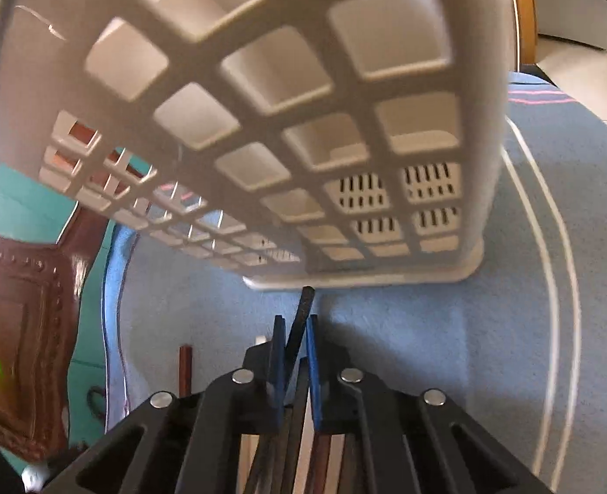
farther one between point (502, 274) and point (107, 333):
point (107, 333)
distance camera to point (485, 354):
8.5 cm
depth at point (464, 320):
9.6 cm
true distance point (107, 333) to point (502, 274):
28.8 cm
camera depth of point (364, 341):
11.5 cm
